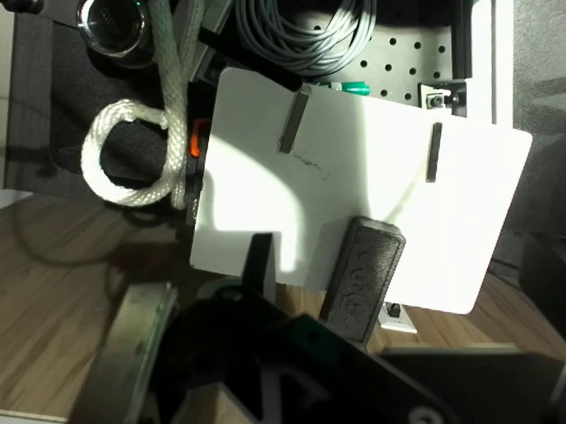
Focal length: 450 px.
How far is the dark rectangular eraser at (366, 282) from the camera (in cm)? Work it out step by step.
True size ≈ 5.6 cm
Endpoints: (333, 271), (388, 289)
Size in the image = sqrt((388 - 333)^2 + (289 - 271)^2) = 58 px
Distance = focal length * true size / size in the image = 450 * 5.6 / 58 = 43.4 cm
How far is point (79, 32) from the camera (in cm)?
41.2
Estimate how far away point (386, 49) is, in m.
0.457
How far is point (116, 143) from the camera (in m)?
0.470
